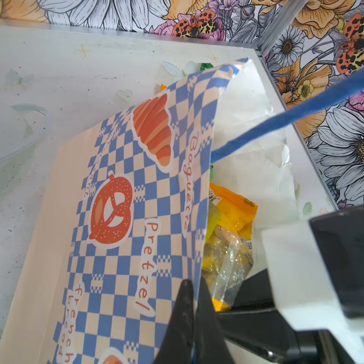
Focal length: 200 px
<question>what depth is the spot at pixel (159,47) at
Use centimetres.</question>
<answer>56.7</answer>
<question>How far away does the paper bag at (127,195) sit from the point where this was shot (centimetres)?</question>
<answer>16.5</answer>
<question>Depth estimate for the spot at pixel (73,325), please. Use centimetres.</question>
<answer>16.7</answer>
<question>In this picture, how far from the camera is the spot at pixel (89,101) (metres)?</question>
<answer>0.445</answer>
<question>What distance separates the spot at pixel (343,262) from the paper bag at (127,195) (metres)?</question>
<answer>0.139</answer>
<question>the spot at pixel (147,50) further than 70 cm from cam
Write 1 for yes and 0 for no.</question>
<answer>0</answer>
